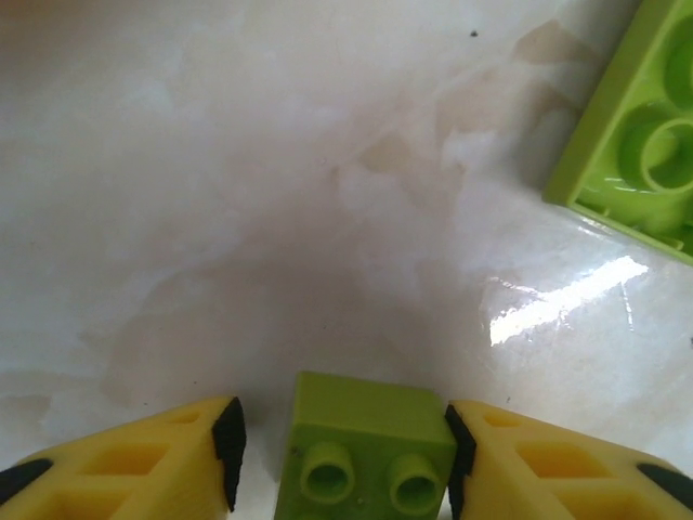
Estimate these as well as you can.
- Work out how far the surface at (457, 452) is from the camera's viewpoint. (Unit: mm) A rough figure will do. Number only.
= 81
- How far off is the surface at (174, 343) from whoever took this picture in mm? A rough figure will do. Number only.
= 92
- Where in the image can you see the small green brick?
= (368, 456)
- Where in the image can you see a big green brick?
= (633, 130)
